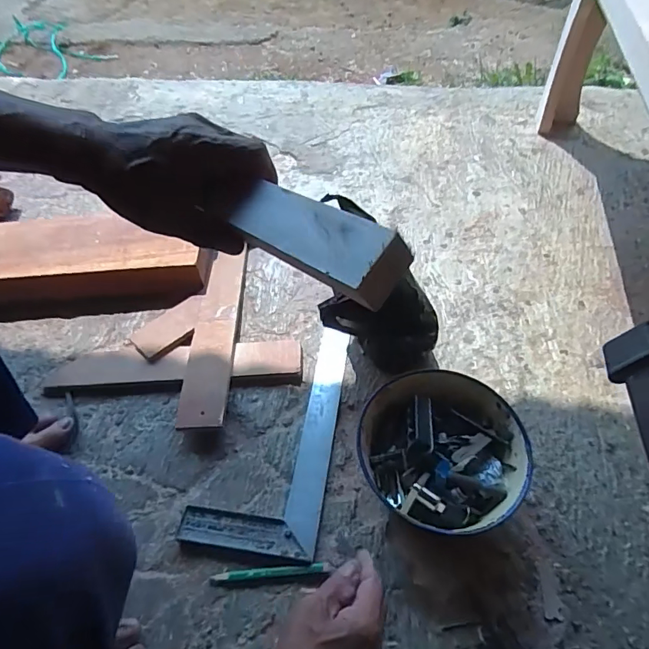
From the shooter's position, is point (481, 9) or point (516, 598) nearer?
point (516, 598)

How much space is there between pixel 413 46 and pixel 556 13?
0.624 m

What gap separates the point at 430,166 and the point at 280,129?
1.266 ft

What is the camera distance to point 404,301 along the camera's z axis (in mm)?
539

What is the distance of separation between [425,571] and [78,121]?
0.528m

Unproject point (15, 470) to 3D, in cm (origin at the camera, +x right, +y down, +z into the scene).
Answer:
(-13.4, 6.3, 20.6)

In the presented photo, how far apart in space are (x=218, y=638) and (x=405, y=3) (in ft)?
8.208

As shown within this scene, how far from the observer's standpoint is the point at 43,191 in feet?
3.334

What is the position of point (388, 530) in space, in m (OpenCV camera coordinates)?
(0.073, 0.236, 0.543)

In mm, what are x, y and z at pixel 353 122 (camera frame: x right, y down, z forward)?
(70, -499, 1169)

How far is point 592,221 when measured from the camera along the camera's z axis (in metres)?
0.874

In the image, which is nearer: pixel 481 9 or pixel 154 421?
pixel 154 421

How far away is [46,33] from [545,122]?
6.222 feet

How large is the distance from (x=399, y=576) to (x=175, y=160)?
1.526 feet

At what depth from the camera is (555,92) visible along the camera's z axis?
1045 mm

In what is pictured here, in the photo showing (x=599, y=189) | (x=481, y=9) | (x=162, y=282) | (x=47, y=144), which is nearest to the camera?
(x=47, y=144)

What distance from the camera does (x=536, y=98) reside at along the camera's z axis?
1.183 meters

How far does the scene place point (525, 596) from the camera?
0.497 m

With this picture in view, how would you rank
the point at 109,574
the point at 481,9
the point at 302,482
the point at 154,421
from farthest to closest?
the point at 481,9, the point at 154,421, the point at 302,482, the point at 109,574

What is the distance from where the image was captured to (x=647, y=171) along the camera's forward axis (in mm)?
976

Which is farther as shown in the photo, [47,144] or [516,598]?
[516,598]

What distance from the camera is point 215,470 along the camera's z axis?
1.958 feet

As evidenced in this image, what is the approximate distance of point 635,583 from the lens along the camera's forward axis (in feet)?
1.623
